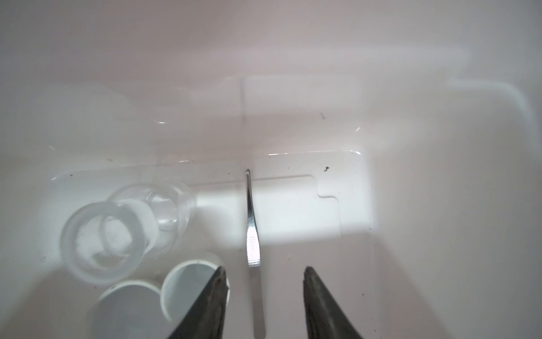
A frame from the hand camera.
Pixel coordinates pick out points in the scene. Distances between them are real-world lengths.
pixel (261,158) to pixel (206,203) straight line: 61 millimetres
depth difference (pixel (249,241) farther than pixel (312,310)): 87 millimetres
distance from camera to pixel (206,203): 166 millimetres
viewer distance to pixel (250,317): 168 millimetres
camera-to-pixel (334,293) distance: 176 millimetres
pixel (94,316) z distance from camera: 155 millimetres
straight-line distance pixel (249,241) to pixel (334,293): 93 millimetres
